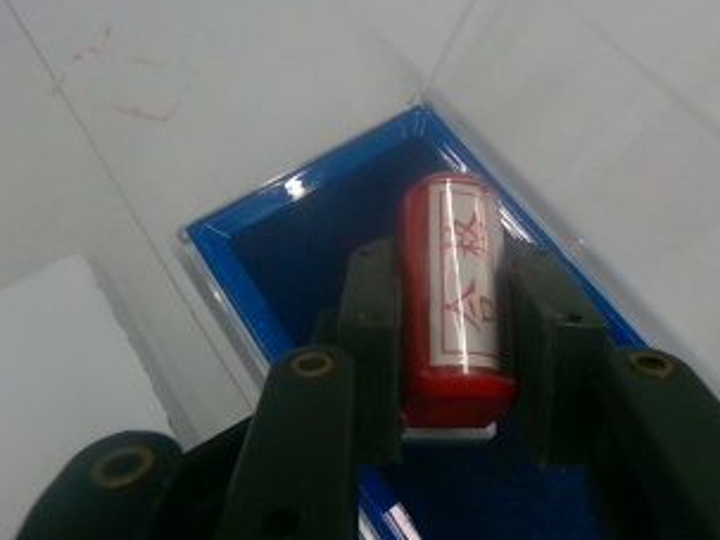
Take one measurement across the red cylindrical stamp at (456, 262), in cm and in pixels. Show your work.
True size: about 4.7 cm
Opposite edges: (455, 174), (459, 426)
Apparent size = sqrt((459 - 455)^2 + (426 - 174)^2) = 252 px
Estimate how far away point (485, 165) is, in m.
0.158
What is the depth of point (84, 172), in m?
0.164
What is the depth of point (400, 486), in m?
0.117
